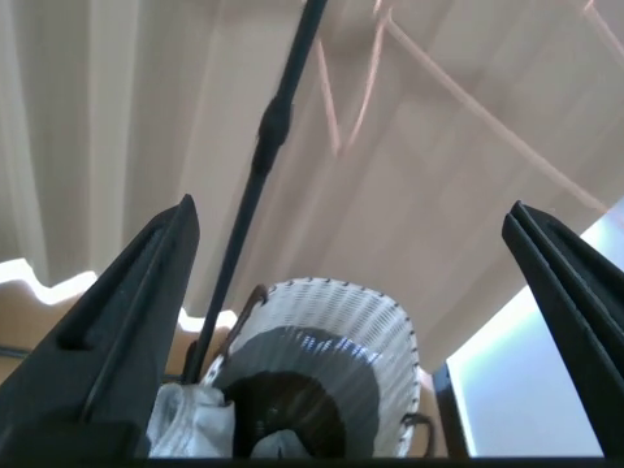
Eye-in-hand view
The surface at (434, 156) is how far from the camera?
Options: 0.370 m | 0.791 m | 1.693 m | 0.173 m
0.791 m
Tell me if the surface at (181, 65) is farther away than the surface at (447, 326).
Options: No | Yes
No
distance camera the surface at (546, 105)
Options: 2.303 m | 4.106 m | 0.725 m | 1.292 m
0.725 m
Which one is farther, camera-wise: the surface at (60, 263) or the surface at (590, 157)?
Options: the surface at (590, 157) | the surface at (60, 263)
the surface at (60, 263)
